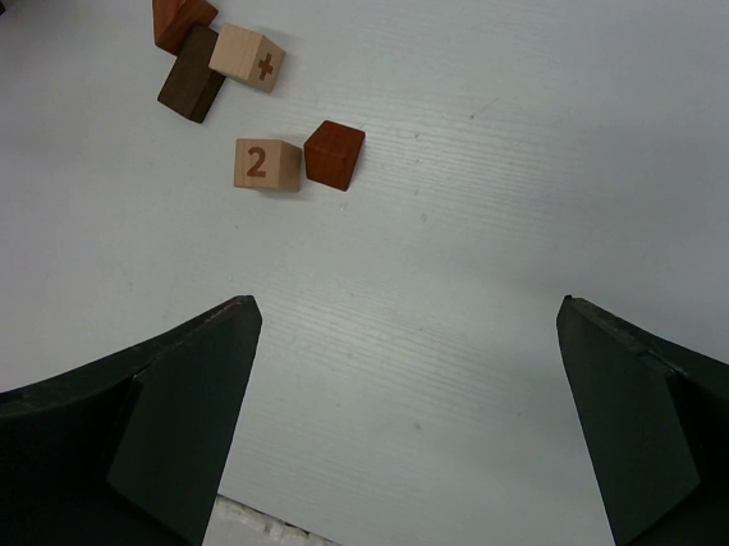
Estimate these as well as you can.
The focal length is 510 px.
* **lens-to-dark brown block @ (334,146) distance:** 30.6 centimetres
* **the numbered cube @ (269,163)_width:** 3.9 centimetres
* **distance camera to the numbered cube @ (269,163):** 30.2 centimetres
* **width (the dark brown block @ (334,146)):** 3.2 centimetres
